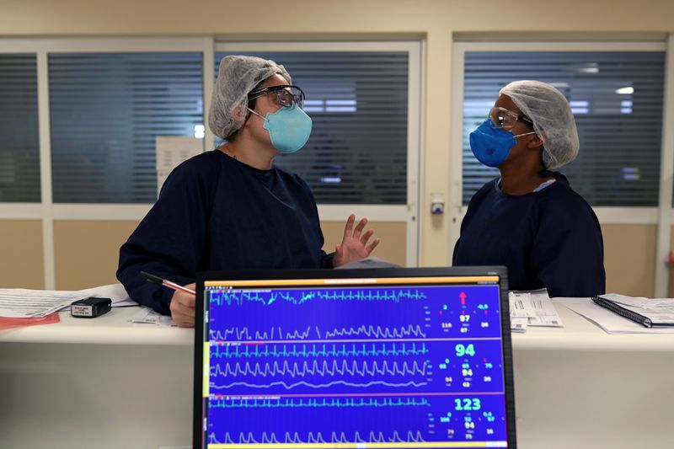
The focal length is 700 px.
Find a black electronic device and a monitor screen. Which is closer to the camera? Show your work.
Black electronic device: at (90, 307), depth ≈ 126.9 cm
Monitor screen: at (353, 360), depth ≈ 107.1 cm
Depths: 107.1 < 126.9
Closer to the camera: monitor screen
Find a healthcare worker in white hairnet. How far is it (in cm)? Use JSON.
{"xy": [236, 197], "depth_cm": 169.2}
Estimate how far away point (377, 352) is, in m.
1.073
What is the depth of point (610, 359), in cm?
125.9
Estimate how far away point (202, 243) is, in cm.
163.8
